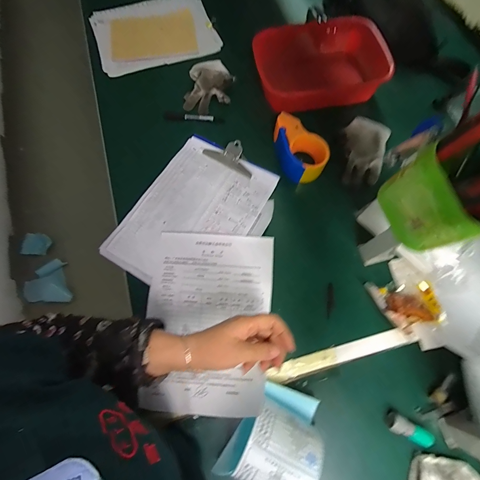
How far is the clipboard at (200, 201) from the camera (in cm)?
54.2
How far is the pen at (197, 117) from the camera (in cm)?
63.9
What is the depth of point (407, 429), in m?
0.414
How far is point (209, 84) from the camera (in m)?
0.642
